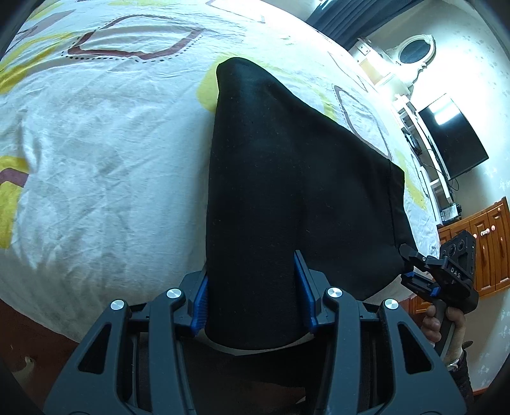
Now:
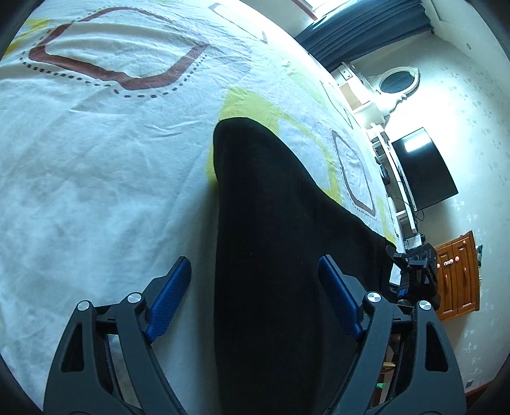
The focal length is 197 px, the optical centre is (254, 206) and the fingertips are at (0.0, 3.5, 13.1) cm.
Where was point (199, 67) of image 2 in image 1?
[196, 42]
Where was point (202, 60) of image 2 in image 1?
[198, 39]
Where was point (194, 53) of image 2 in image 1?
[192, 35]
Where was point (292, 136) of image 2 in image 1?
[281, 81]
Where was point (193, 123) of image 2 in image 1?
[189, 70]
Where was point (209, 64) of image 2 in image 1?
[204, 40]
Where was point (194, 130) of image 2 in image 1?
[190, 74]
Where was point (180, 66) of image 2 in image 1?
[180, 43]
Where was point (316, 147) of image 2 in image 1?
[311, 91]
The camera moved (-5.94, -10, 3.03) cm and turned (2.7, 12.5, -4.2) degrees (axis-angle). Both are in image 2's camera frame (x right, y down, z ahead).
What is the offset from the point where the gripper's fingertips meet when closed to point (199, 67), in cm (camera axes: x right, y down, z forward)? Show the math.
Same point in image 1: (196, 42)
Lens distortion: too large to triangulate
Depth ≈ 19.2 cm
Right of the camera ≈ -6.9 cm
Down from the camera ≈ -17.3 cm
Offset = (right, down, depth) - fingertips = (-6.9, -17.3, 19.2) - (0.0, 3.5, 13.1) = (-6.9, -20.8, 6.1) cm
Between the fingers? no
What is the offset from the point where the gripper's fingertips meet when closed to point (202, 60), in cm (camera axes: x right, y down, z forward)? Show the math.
Same point in image 1: (198, 39)
Lens distortion: too large to triangulate
Depth ≈ 20.2 cm
Right of the camera ≈ -6.9 cm
Down from the camera ≈ -19.4 cm
Offset = (right, down, depth) - fingertips = (-6.9, -19.4, 20.2) - (0.0, 3.5, 13.1) = (-6.9, -22.9, 7.1) cm
Between the fingers? no
